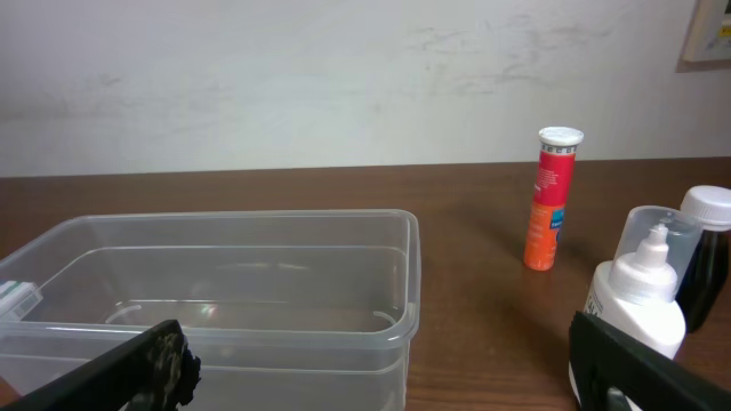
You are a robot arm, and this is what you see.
[request] Length of the straight line joining the point at [417, 104] and the point at [339, 51]? Measure in centimetres. Leave out the unit.
[reply] 14.6
[request] Length of the straight line joining the point at [313, 289] and the point at [197, 54]? Measure in centimetres. Leave out the unit.
[reply] 46.2
[request] Length of the straight line joining the point at [408, 288] and the point at [275, 192]? Measure in centimetres. Leave out the unit.
[reply] 40.4
[request] Answer this for the image: the point at [197, 54] closer to the camera than the point at [313, 289]? Return a boolean.
[reply] False
[request] Estimate how far from the lens the point at [408, 288] is. Measure in centimetres. Leave out the unit.
[reply] 22.1
[request] Is the point at [427, 227] at less than 19cm from the camera? Return a boolean.
[reply] False
